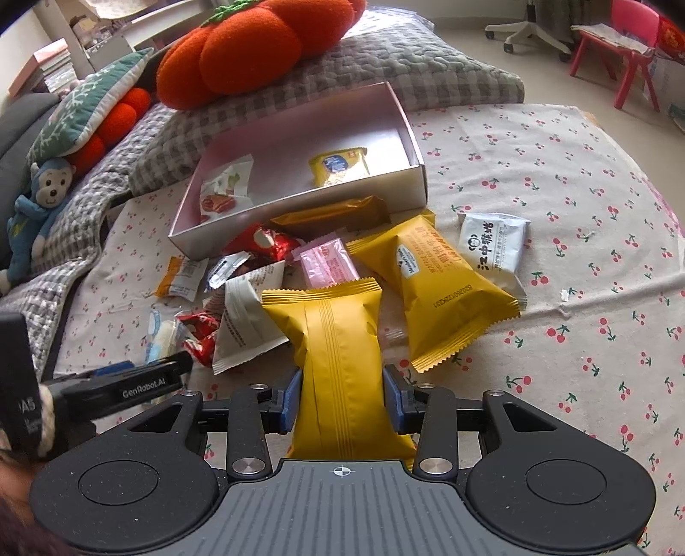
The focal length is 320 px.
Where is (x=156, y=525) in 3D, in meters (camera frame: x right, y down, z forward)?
(-0.031, 0.038, 0.036)

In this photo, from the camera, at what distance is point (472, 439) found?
16.1 centimetres

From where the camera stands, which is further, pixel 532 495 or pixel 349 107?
pixel 349 107

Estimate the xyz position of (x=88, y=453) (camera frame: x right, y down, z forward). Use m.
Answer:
(-0.057, 0.035, 0.048)

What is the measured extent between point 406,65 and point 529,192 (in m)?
0.238

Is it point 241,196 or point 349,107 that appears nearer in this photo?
point 241,196

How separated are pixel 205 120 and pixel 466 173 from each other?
0.370 m

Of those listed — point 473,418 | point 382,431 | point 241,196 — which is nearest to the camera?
point 473,418

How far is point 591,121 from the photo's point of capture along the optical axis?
0.282 metres

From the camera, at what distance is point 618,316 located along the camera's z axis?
0.168 m

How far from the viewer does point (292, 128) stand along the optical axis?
38.2 cm

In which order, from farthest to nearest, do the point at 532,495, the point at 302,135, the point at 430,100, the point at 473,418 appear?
the point at 302,135 > the point at 430,100 > the point at 473,418 > the point at 532,495

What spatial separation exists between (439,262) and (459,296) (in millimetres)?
24

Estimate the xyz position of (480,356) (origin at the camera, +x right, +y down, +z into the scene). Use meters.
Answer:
(0.088, 0.039, 0.190)

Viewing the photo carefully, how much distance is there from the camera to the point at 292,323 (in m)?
0.132

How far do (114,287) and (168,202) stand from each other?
149mm

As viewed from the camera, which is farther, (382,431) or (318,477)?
(382,431)

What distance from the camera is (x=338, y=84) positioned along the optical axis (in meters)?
0.351

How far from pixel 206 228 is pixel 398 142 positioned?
22.2cm

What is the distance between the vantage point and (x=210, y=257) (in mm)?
308

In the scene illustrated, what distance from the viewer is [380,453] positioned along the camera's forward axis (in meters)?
0.107

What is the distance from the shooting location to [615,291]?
0.177 meters

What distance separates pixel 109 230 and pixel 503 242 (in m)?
0.569
